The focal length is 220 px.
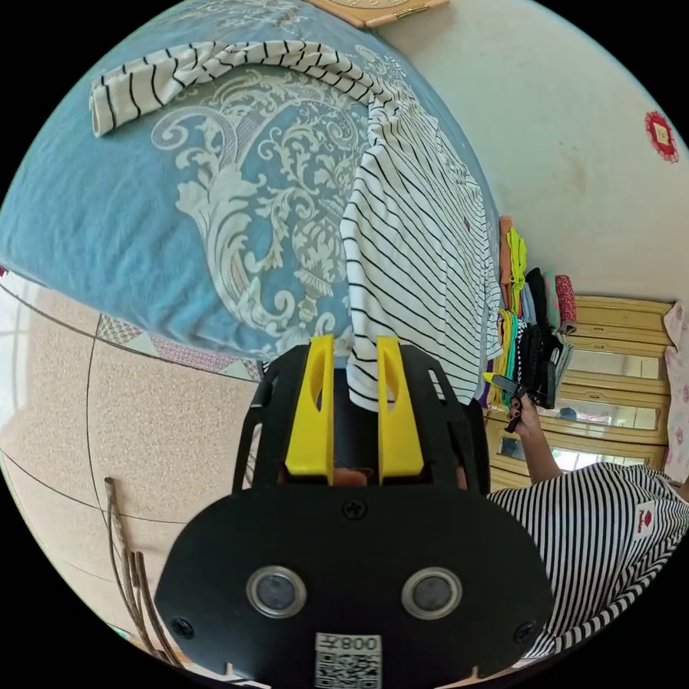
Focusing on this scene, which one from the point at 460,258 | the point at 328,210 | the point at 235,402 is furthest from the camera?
the point at 235,402

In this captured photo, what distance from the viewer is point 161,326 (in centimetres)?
14.9

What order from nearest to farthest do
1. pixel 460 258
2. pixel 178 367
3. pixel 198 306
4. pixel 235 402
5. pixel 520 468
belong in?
pixel 198 306 → pixel 460 258 → pixel 178 367 → pixel 235 402 → pixel 520 468

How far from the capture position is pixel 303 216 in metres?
0.195

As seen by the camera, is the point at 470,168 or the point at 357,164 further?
the point at 470,168

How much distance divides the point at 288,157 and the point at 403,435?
0.870ft

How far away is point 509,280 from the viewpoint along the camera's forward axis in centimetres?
79.7

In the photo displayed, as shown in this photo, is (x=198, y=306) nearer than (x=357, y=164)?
Yes

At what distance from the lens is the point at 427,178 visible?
1.156 feet

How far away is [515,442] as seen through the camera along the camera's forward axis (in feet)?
4.515

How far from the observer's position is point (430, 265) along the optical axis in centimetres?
35.4

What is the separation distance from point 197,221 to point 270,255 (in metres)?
0.070

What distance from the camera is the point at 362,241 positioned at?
0.241 m

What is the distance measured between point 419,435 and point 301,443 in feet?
0.136

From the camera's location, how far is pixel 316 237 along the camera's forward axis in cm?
20.7

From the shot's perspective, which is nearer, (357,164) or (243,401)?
(357,164)

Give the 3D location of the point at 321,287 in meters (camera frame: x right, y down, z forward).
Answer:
(-0.023, -0.057, 0.212)

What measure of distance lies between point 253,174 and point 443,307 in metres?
0.378

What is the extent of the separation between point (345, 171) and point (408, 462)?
1.008 feet

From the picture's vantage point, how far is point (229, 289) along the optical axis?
156 mm

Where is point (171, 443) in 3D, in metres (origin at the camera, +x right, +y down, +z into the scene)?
(-0.594, 0.332, 0.552)

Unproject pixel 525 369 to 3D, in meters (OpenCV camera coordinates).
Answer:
(0.724, 0.100, 0.676)

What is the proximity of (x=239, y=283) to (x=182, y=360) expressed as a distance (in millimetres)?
603
